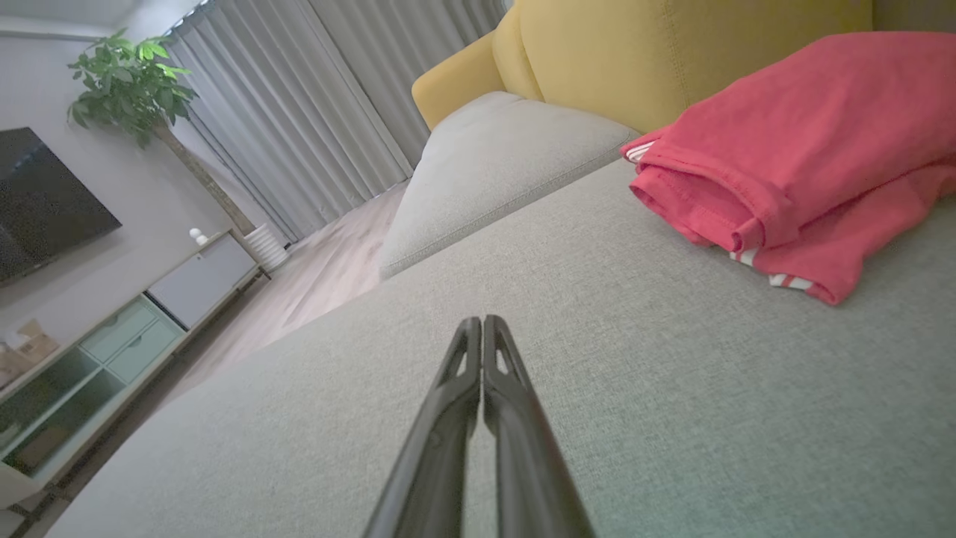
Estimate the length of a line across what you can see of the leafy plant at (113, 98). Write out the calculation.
Real size ≈ 74.1 cm
Opposite edges: (77, 123), (167, 62)
Size in pixels = √((167 − 77)² + (123 − 62)²) = 109 px
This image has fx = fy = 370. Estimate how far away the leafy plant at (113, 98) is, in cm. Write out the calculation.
Depth = focal length × real size ÷ size in pixels = 370 × 74.1 ÷ 109 = 251.5 cm
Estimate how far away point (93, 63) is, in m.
2.287
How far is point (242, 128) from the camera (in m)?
3.317
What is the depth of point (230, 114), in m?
3.250
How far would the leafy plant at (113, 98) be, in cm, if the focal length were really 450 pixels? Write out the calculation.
Depth = focal length × real size ÷ size in pixels = 450 × 74.1 ÷ 109 = 305.9 cm
